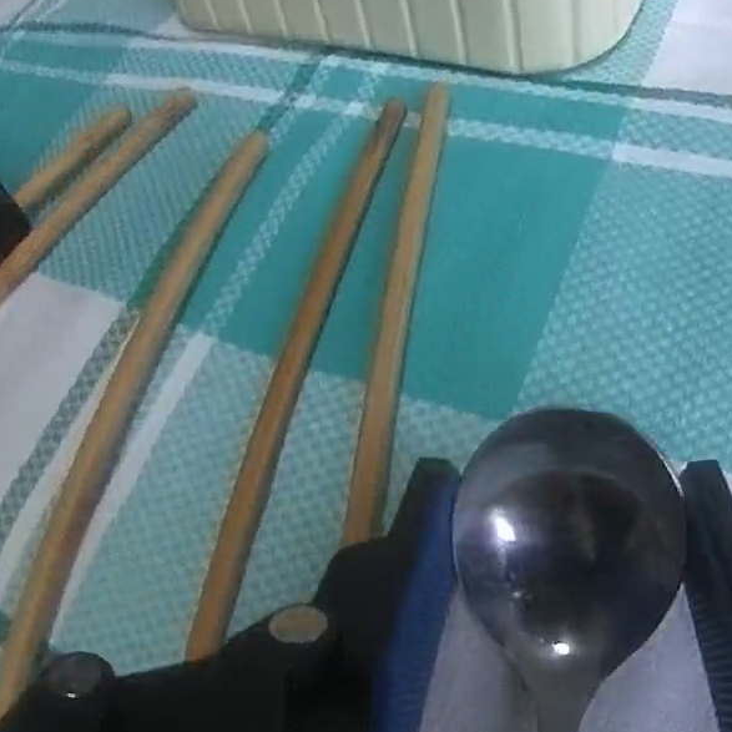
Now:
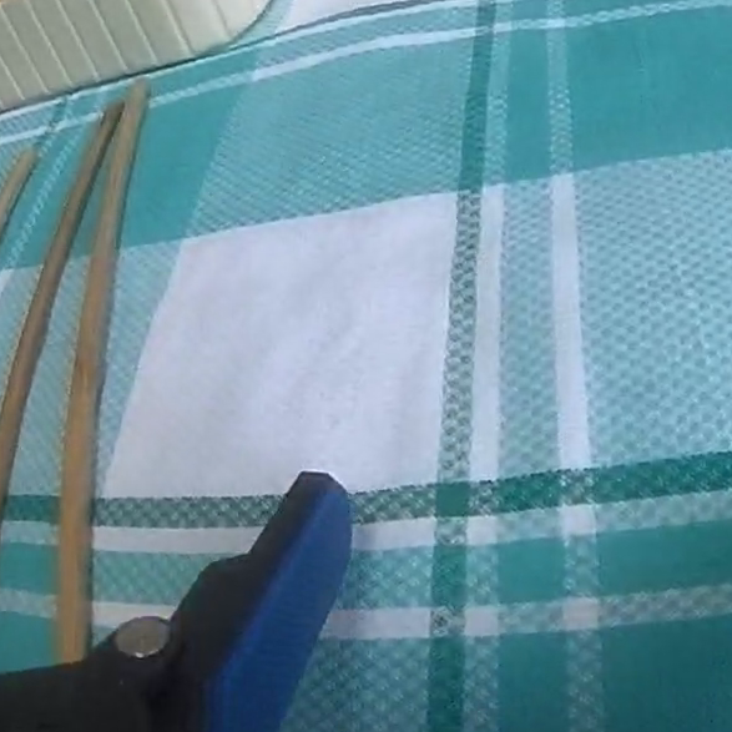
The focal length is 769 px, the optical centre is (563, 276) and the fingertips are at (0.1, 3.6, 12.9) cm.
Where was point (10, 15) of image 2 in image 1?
out of view
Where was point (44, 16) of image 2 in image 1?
out of view
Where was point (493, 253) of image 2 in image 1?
out of view
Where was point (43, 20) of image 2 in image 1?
out of view
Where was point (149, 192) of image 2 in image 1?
[452, 304]
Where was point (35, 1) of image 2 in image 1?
out of view
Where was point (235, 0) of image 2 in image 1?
[598, 14]
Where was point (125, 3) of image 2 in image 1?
out of view
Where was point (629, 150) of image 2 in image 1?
out of view
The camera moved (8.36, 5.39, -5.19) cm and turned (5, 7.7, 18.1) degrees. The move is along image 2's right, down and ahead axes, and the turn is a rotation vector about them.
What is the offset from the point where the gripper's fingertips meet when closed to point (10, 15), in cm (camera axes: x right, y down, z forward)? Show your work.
Same point in image 1: out of view, so can't triangulate
Depth ≈ 22.4 cm
Right of the camera ≈ -21.1 cm
Down from the camera ≈ -10.0 cm
Offset = (right, down, depth) - fingertips = (-21.1, -10.0, 22.4) - (0.1, 3.6, 12.9) = (-21.2, -13.6, 9.5) cm
Between the fingers? no
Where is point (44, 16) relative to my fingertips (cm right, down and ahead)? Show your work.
Same point in image 1: out of view, so can't triangulate
Depth ≈ 22.7 cm
Right of the camera ≈ -19.5 cm
Down from the camera ≈ -9.7 cm
Offset = (right, down, depth) - fingertips = (-19.5, -9.7, 22.7) - (0.1, 3.6, 12.9) = (-19.6, -13.3, 9.8) cm
Between the fingers? no
